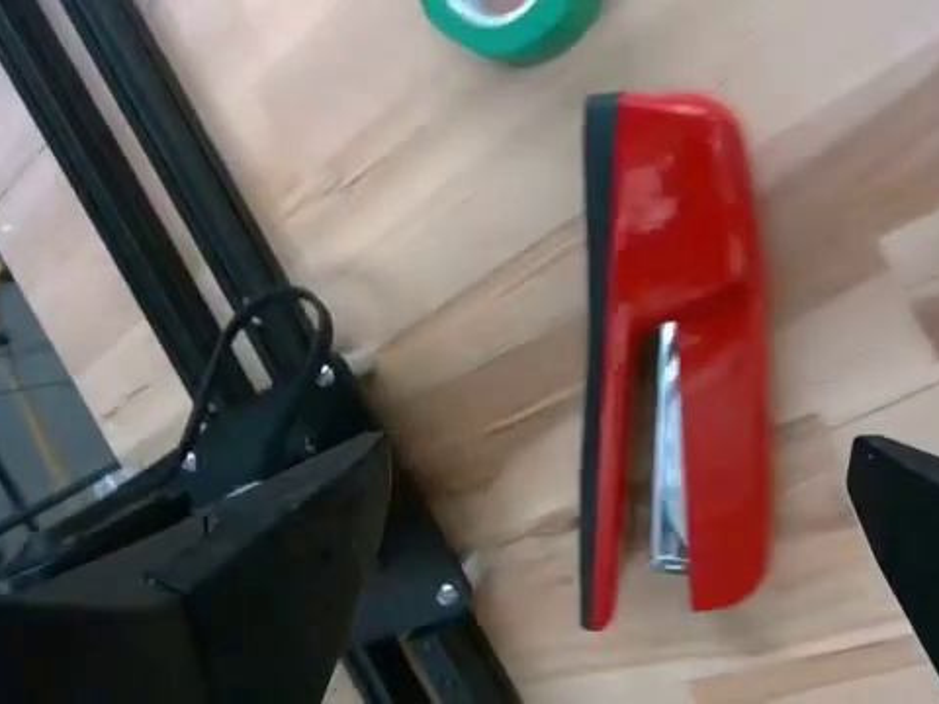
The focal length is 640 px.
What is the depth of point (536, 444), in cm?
26.2
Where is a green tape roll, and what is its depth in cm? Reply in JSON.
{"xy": [519, 36], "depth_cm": 20.0}
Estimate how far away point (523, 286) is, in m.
0.247
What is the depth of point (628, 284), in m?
0.184
